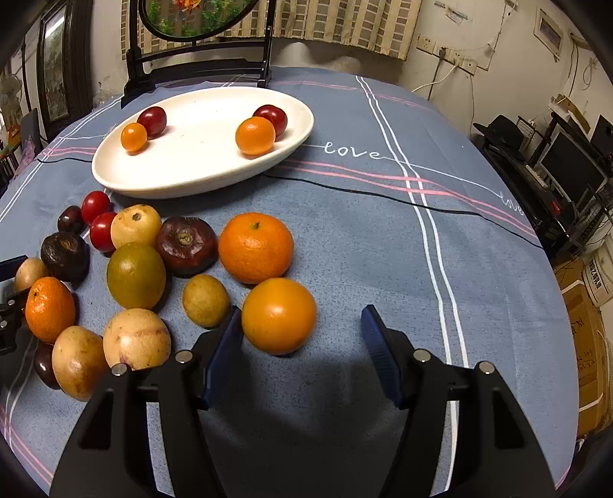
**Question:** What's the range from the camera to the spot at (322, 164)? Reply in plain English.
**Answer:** Roughly 8.7 in.

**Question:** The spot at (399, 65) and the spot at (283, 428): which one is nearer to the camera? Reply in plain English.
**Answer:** The spot at (283, 428) is closer to the camera.

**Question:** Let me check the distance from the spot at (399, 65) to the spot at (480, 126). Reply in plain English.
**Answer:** I get 20.0 in.

